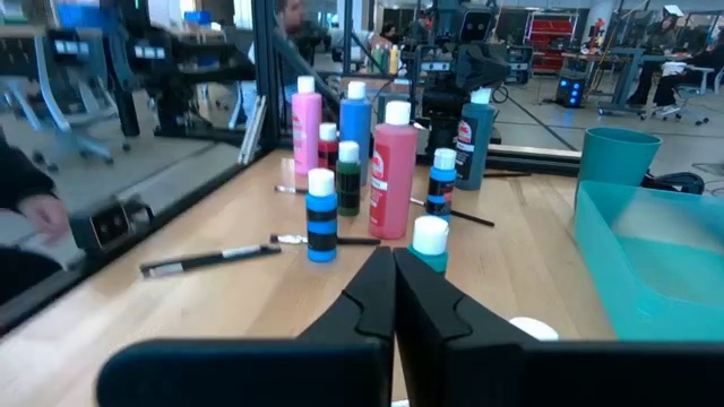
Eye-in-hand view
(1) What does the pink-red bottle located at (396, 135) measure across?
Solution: In reality, the pink-red bottle located at (396, 135) is 4.7cm wide.
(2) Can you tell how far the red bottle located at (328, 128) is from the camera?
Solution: The red bottle located at (328, 128) lies at roughly 57.2cm from the camera.
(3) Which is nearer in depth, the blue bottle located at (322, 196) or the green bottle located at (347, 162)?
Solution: In the depth comparison of the blue bottle located at (322, 196) and the green bottle located at (347, 162), the closer one is the blue bottle.
